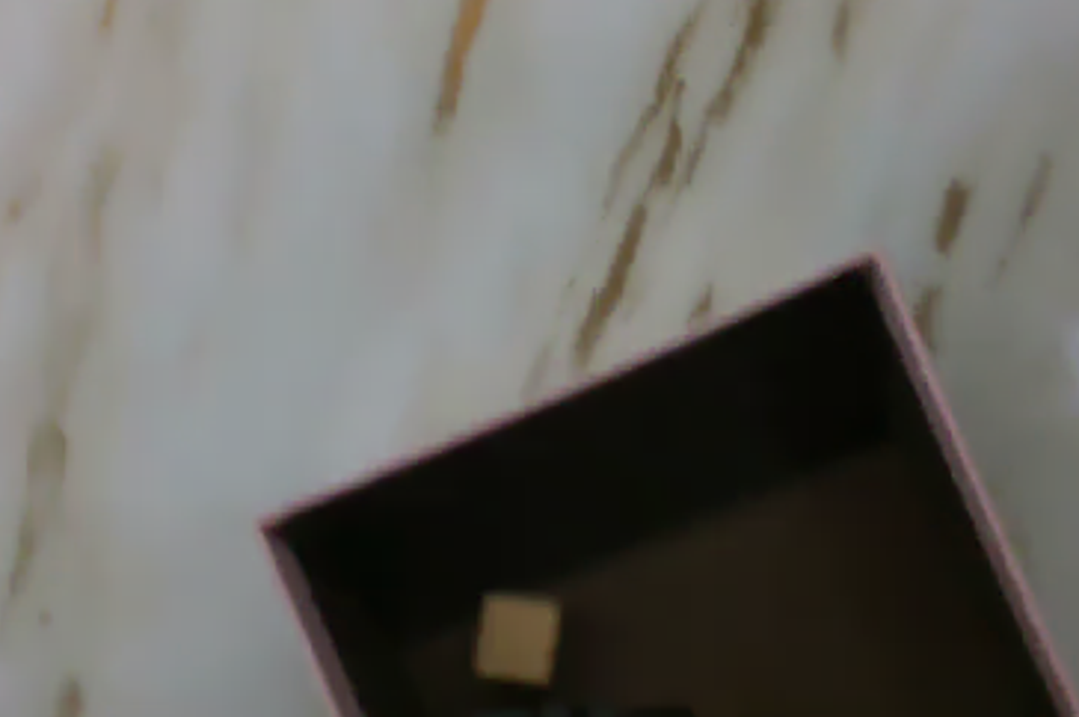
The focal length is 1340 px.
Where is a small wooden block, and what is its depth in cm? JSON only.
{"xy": [520, 623], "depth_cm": 32.9}
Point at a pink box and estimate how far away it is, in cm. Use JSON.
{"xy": [736, 502], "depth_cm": 34.8}
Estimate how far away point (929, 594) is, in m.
0.346
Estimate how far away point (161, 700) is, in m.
0.352
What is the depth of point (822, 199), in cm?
35.1
